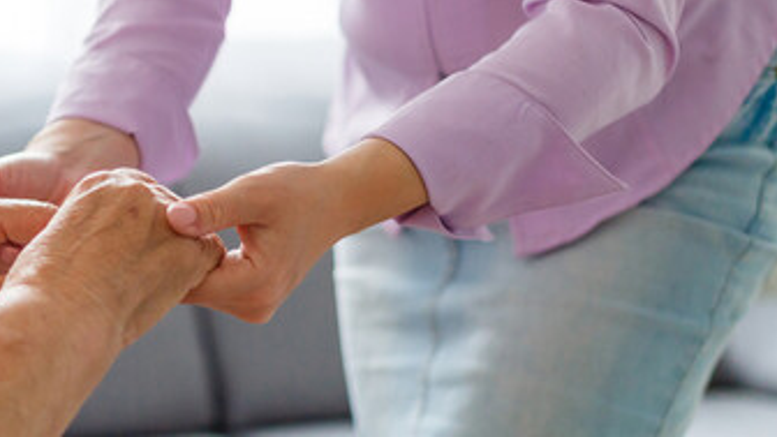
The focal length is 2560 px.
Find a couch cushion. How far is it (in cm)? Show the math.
Pixel: (311, 313)
Edge pixels: (255, 98), (287, 419)
Size in pixels = sqrt((287 - 255)^2 + (419 - 98)^2) = 323 px
Actual size ≈ 35.0 cm
Depth = focal length * actual size / size in pixels = 2560 * 35.0 / 323 = 277.4 cm
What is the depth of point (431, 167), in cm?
161.2
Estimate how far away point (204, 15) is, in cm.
189.4
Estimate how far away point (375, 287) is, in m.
1.922
